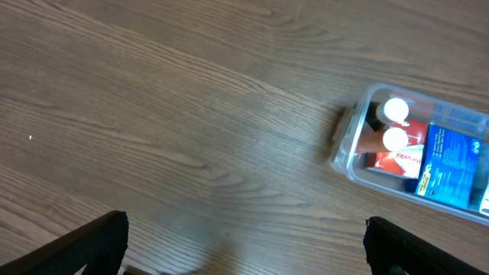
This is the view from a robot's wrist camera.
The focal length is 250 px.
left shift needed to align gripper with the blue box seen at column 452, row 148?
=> Nope
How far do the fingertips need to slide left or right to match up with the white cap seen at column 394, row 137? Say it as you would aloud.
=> One hundred seventy-eight millimetres right
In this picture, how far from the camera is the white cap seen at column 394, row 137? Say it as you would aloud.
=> Two hundred ninety-five millimetres
